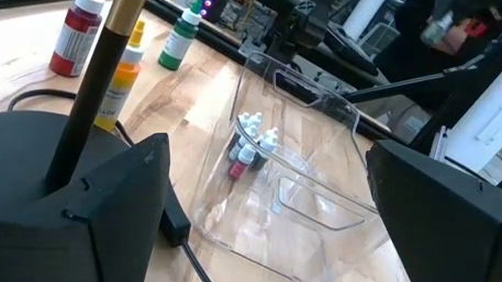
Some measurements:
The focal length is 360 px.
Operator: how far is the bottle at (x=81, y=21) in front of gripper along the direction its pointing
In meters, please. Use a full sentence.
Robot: The approach-axis offset between the TCP and the bottle at (x=81, y=21) is 0.297 m.
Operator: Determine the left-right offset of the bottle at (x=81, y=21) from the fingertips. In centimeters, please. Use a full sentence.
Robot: Taken left-right from the claw, the bottle at (x=81, y=21) is located 18.7 cm to the left.
